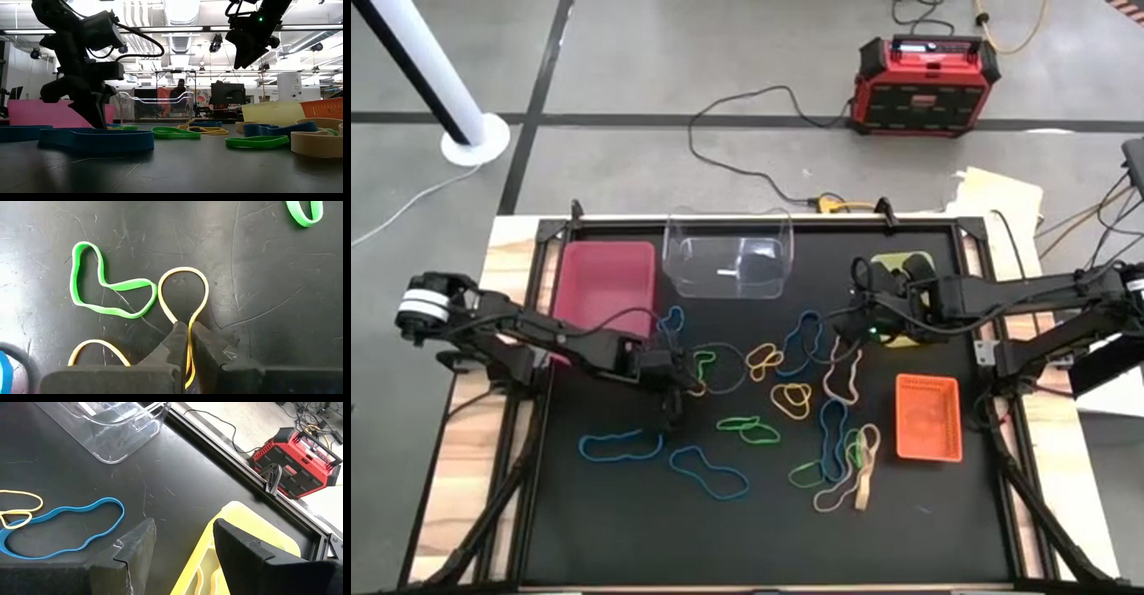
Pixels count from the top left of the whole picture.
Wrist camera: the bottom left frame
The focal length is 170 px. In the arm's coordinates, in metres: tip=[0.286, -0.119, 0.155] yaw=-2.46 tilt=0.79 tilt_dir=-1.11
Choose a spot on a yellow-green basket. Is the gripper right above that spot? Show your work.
Yellow-green basket: pixel (243, 522)
Spot straight below the gripper: (153, 554)
Offset right in the image ≈ 0.129 m
Offset up in the image ≈ 0.045 m
Image right, in the arm's axes = (cos(yaw), sin(yaw)) = (cos(-2.46), sin(-2.46)) = (-0.777, -0.630)
Image up, in the arm's axes = (-sin(yaw), cos(yaw)) = (0.630, -0.777)
Move = offset right * image right + offset up * image up = 0.129 * (-0.777, -0.630) + 0.045 * (0.630, -0.777) = (-0.072, -0.116) m
New position = tip + move = (0.286, -0.119) + (-0.072, -0.116) = (0.214, -0.235) m
Length of the move = sqrt((-0.072)^2 + (-0.116)^2) = 0.137 m
Lined up (within 0.02 m)? 0.137 >= 0.02, so no
